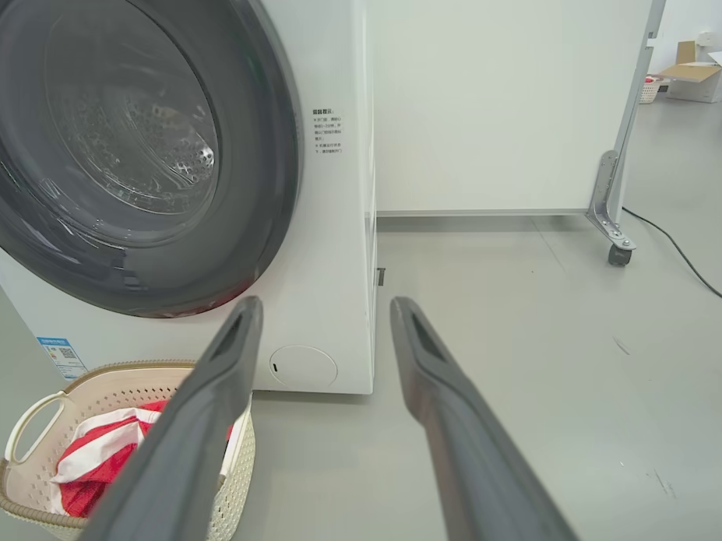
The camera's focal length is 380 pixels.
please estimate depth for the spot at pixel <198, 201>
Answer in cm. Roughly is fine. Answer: about 45 centimetres
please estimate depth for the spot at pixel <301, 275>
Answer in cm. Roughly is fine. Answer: about 48 centimetres
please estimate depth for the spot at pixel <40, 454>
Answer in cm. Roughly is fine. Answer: about 40 centimetres
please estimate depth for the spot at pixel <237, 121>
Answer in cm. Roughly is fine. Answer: about 38 centimetres
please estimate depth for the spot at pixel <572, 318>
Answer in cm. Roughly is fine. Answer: about 79 centimetres
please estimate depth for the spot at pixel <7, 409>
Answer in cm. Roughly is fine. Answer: about 60 centimetres
